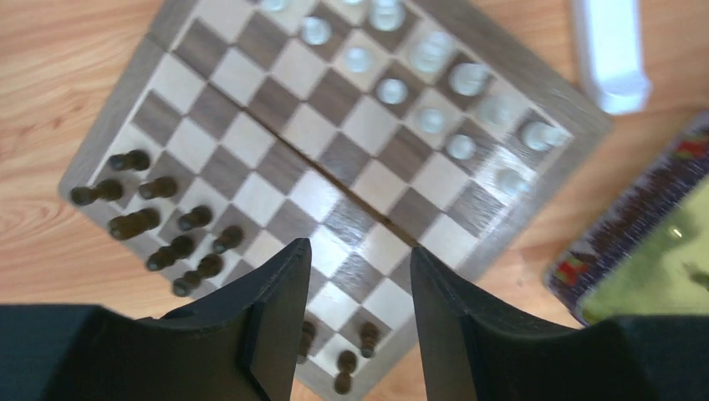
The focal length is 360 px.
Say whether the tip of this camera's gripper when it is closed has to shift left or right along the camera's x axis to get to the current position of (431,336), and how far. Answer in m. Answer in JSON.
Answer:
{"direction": "right", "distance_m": 0.020}

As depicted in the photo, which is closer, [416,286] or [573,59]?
[416,286]

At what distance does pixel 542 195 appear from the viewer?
0.24 metres

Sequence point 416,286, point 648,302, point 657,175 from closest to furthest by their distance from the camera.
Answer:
point 416,286 < point 648,302 < point 657,175

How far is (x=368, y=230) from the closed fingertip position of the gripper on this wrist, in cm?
10.9

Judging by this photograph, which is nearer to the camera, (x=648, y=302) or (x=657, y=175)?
(x=648, y=302)

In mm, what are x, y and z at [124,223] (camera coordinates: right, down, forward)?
(-158, 13, 240)

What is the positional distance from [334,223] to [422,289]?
0.15 meters

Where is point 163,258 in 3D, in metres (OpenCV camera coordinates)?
(-0.132, 0.036, 0.240)

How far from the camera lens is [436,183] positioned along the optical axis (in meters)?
0.25

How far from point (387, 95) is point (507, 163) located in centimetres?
9.3

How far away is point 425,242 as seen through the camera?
257 millimetres

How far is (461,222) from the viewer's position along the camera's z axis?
9.93 inches

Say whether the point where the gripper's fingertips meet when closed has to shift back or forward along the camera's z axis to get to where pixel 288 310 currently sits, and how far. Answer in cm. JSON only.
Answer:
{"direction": "back", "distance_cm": 4.5}

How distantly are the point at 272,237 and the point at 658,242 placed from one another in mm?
250

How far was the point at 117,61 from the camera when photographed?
0.28 metres

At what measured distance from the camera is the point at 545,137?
9.20 inches

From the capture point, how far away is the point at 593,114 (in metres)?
0.23

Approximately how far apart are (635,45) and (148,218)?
34.9cm

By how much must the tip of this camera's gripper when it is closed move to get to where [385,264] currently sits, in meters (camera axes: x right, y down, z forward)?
(0.019, 0.025, 0.113)

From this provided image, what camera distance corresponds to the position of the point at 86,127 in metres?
0.29

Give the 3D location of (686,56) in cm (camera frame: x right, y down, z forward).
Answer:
(22.3, -10.2, 24.5)

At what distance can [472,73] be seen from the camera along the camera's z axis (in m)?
0.23

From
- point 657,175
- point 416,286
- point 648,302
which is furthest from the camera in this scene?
point 657,175

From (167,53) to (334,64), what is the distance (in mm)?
116

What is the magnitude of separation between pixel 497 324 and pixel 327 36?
220 mm

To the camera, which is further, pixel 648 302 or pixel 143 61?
pixel 143 61
